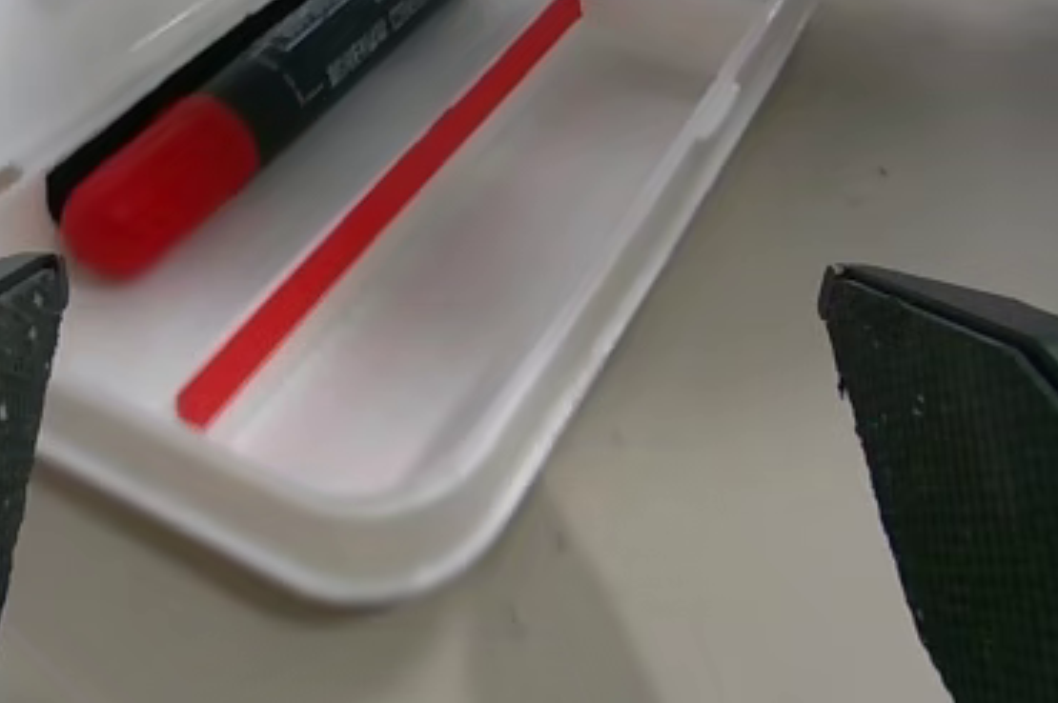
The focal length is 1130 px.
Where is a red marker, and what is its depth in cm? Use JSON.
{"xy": [167, 181], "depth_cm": 18.6}
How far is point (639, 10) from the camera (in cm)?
23.3
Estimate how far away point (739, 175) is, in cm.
20.0
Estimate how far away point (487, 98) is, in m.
0.214
